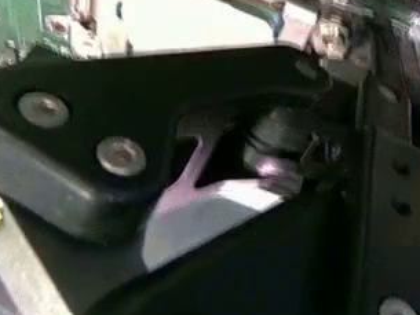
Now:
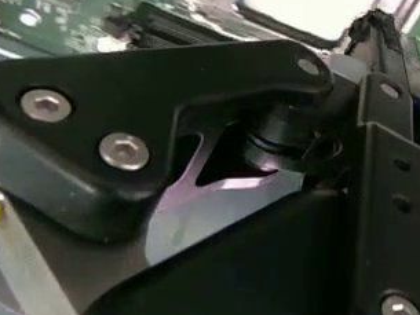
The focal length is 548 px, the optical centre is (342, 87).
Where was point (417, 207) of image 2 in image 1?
on the gripper
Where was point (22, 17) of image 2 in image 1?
out of view
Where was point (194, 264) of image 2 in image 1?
on the gripper
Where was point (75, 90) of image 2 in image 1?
on the gripper
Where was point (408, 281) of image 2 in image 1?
on the gripper
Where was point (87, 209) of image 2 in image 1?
on the gripper
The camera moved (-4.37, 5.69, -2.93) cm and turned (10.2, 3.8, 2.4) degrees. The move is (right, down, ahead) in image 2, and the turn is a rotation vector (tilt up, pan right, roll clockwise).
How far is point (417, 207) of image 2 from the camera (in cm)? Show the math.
In image 1: it moves with the camera, so can't triangulate
Estimated depth ≈ 8.6 cm
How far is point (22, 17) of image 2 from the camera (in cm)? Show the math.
In image 1: out of view, so can't triangulate
Estimated depth ≈ 22.6 cm
